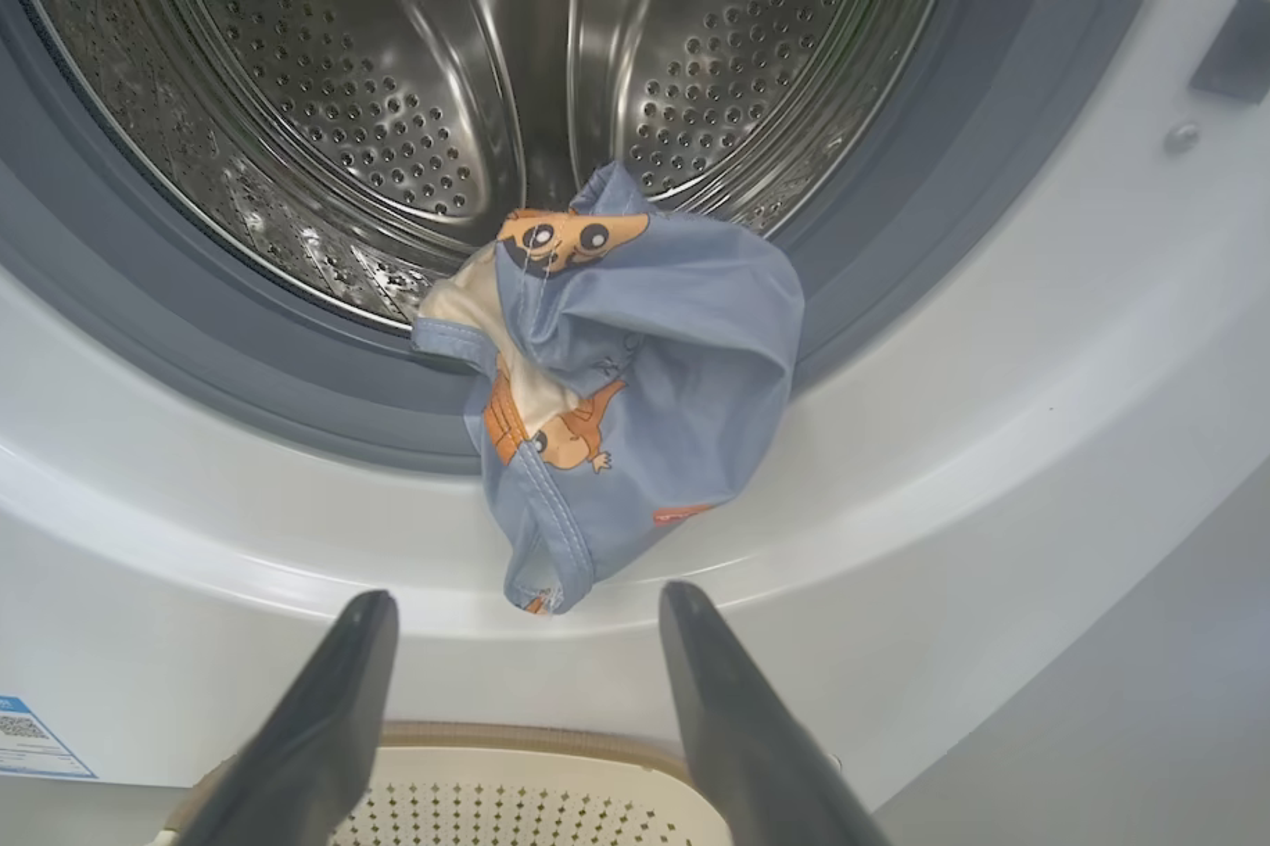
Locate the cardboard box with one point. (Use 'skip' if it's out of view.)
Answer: skip
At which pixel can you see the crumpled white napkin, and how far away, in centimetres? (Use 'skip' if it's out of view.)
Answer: skip
Any hanging fabric in view?
Answer: yes
Give the pixel coordinates of the steel drum. (Use 'skip' if it's out of view.)
Answer: (380,126)
